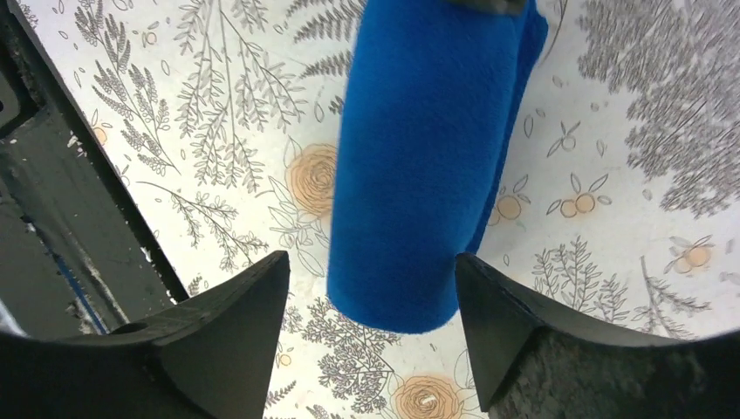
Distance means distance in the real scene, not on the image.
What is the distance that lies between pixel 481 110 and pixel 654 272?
0.137 m

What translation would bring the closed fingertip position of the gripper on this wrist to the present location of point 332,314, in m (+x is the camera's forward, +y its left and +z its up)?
(0.074, 0.024, -0.042)

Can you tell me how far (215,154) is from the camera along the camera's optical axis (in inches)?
8.36

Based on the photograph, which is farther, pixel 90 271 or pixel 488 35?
pixel 90 271

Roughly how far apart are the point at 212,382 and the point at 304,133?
0.145 metres

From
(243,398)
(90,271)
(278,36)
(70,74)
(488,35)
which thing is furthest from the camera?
(90,271)

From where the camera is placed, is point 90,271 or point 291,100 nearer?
point 291,100

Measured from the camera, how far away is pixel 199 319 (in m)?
0.080

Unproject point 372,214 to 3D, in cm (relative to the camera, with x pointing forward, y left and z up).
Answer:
(14.2, 0.0, 0.0)

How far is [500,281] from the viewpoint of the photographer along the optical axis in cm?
10.8

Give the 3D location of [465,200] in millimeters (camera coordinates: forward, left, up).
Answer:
(141, -34, 5)

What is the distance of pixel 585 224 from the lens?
0.626 ft

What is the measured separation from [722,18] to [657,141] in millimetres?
55

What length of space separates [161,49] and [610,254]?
261 millimetres

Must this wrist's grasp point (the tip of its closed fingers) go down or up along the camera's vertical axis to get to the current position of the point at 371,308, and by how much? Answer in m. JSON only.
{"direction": "down", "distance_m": 0.020}

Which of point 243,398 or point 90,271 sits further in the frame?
point 90,271

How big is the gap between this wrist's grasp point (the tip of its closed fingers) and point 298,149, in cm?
8.5

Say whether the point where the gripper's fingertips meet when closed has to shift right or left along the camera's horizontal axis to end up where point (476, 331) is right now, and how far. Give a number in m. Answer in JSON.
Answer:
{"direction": "right", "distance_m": 0.034}

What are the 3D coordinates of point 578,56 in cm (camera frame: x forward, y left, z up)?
(17.4, -9.6, 7.3)

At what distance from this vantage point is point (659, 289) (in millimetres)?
193

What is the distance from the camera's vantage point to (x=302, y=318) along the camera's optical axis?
0.227 m

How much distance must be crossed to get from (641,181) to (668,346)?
173 mm

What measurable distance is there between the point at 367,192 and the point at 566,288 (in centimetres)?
12.9

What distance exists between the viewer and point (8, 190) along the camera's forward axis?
23.4 centimetres

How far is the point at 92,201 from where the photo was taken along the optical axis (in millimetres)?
230

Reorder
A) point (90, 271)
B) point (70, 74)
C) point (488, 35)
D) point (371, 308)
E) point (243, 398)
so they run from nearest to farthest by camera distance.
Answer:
point (243, 398)
point (488, 35)
point (371, 308)
point (70, 74)
point (90, 271)

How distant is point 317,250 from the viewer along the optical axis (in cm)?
21.6
